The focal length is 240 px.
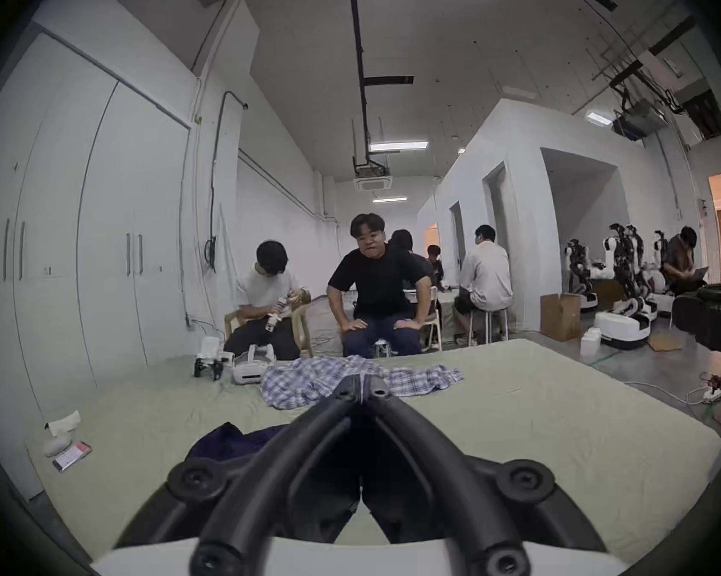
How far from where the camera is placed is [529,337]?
2.315 meters

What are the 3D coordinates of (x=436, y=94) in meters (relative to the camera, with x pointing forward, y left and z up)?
(4.651, -1.948, 4.933)

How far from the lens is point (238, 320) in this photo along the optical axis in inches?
66.64

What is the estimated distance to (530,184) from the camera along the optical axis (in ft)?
7.485

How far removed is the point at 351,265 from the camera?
1505 mm

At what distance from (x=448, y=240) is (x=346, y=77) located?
15.406 feet

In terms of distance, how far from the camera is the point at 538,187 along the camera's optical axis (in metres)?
2.270

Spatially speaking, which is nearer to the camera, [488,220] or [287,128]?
[488,220]

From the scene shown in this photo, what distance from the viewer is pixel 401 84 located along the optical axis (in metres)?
4.379

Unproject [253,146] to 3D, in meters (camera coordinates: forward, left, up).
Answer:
(4.079, 2.211, 2.888)

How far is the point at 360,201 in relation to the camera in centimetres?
906.2

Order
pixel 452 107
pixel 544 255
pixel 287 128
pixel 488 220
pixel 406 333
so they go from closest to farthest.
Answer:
pixel 406 333 → pixel 544 255 → pixel 488 220 → pixel 452 107 → pixel 287 128

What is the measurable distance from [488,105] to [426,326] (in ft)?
21.753

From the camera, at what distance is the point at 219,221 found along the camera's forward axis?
7.236 feet

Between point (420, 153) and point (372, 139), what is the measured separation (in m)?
1.944

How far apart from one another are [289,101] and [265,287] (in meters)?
5.641

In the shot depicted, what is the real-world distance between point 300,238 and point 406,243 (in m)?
5.518

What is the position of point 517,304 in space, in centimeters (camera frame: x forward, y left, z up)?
(294.3, -220.7, -25.5)

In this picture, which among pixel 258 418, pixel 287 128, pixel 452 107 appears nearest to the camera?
pixel 258 418

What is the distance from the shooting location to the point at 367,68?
3.794 m

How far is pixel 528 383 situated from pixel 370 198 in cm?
918.1

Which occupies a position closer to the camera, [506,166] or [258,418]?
[258,418]

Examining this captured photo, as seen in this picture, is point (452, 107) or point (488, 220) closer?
point (488, 220)
